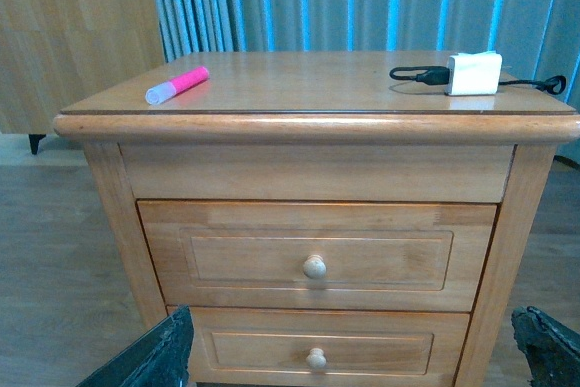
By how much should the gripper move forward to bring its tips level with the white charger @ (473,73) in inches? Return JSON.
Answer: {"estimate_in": 13.2}
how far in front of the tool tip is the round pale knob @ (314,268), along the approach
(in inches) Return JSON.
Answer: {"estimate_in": 10.7}
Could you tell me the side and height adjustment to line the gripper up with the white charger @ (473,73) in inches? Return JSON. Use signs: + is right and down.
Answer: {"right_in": 5.7, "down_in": -0.2}
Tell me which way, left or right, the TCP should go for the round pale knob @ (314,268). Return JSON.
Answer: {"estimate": "left"}
